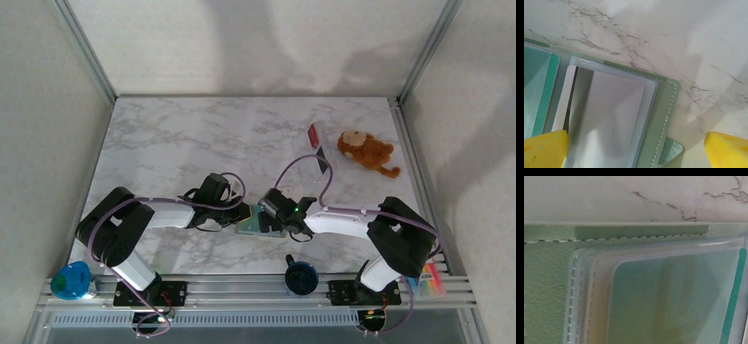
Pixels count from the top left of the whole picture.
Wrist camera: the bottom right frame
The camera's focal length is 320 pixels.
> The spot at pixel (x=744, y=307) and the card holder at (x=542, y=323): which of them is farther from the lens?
It would be the spot at pixel (x=744, y=307).
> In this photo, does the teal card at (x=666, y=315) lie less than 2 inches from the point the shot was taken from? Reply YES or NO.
NO
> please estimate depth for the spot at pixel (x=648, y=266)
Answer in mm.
The camera is 74 millimetres from the spot at pixel (x=648, y=266).
